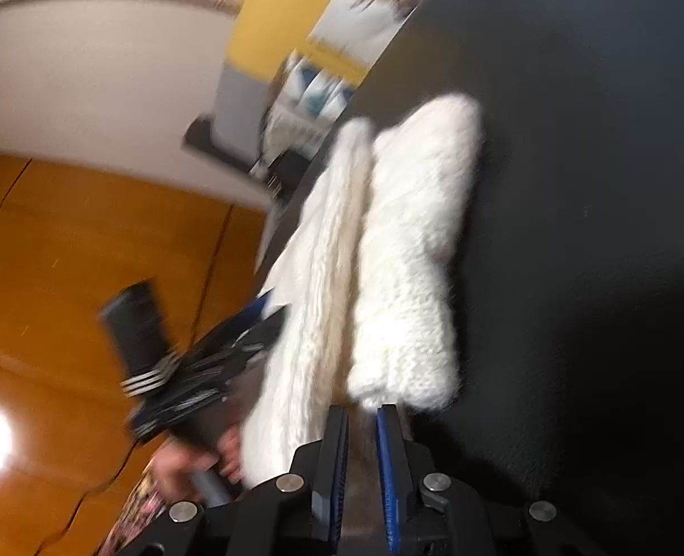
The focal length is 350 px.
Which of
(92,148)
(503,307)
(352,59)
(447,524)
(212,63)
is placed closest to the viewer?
(447,524)

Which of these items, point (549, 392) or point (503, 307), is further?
point (503, 307)

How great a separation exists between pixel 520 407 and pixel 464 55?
9.25 inches

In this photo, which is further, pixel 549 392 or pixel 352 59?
pixel 352 59

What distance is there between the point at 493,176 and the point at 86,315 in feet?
5.43

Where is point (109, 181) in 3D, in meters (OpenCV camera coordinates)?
(-1.289, -0.584, 1.580)

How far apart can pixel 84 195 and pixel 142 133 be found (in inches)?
18.39

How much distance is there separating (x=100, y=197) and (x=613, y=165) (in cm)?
203.9

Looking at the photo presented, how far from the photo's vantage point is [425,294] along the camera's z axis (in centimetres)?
13.6

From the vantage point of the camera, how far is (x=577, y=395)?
0.07 metres

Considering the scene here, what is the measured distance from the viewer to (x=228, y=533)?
61 millimetres

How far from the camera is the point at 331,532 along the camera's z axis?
0.206ft

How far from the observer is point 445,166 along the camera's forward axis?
15.1 cm

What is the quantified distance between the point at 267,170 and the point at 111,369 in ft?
3.41

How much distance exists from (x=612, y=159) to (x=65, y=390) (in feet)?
5.50

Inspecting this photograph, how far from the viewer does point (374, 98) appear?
37.8cm

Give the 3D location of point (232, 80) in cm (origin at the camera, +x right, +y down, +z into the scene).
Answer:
(-39.6, -72.3, 107.5)

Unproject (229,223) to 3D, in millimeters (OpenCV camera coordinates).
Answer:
(-607, -306, 1810)

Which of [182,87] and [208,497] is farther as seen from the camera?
[182,87]

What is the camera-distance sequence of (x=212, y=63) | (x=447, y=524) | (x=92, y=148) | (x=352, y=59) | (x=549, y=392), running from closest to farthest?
(x=447, y=524), (x=549, y=392), (x=352, y=59), (x=212, y=63), (x=92, y=148)

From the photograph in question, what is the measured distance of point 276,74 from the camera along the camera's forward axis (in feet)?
3.19

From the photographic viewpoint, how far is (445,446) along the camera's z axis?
117mm

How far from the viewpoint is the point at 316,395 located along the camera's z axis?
142 mm
